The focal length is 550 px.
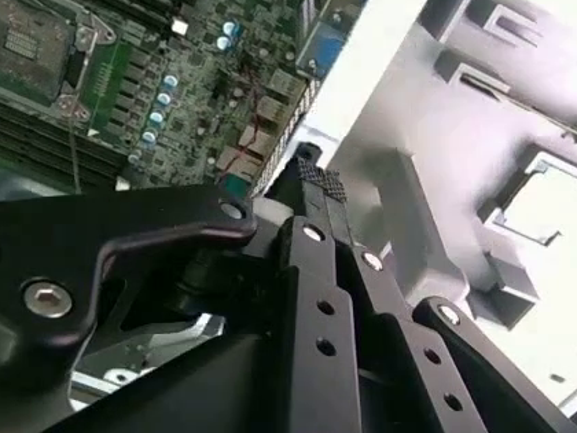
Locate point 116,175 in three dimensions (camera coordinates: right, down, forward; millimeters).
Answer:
(-119, -29, 373)

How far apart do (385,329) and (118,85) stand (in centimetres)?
28.9

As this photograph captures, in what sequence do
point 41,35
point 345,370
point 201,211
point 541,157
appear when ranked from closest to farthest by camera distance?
point 345,370, point 201,211, point 41,35, point 541,157

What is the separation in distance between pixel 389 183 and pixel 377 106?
52 mm

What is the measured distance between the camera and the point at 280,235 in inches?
4.87

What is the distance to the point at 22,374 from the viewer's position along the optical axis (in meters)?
0.067

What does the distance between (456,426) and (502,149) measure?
12.80 inches

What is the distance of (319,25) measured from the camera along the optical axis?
21.6 cm

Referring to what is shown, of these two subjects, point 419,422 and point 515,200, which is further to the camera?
point 515,200

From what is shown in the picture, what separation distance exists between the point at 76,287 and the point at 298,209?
7.8 centimetres

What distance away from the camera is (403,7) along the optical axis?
0.173m

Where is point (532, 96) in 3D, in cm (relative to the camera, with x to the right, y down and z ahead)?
(15.7, -7.7, 35.5)

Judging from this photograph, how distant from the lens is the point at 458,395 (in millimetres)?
90

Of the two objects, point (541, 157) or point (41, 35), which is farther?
point (541, 157)

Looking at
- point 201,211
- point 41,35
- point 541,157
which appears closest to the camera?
point 201,211

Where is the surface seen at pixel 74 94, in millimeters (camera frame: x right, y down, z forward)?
(-136, -78, 342)

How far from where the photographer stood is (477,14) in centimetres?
32.0

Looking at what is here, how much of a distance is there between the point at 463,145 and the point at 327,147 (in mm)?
204

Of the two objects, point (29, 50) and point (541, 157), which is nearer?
point (29, 50)

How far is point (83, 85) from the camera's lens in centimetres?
34.0

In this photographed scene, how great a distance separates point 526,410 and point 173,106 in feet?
0.966

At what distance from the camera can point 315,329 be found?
87 mm

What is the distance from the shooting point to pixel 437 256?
27.5cm
